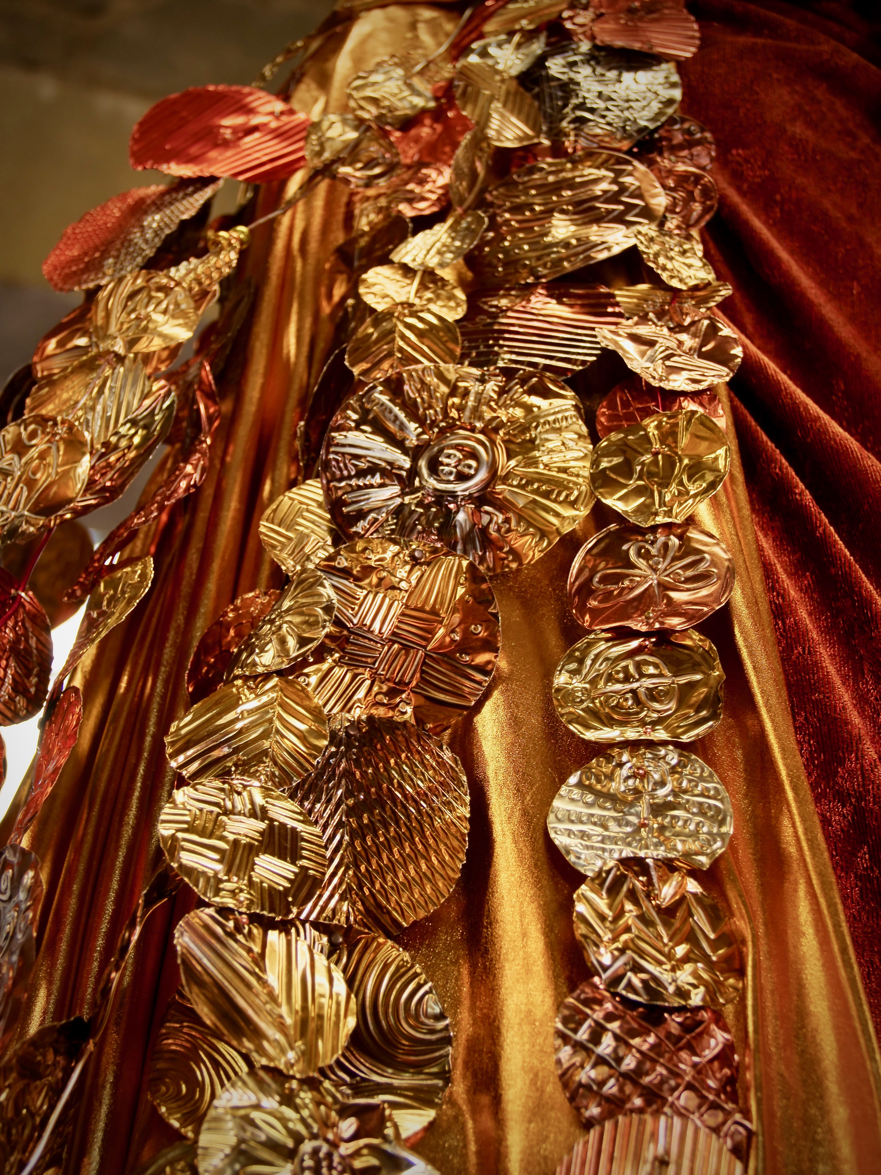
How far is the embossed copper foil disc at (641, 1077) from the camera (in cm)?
95.8
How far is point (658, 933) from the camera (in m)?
0.996
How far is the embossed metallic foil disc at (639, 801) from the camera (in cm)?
103.9
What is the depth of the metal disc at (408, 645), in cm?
110.2
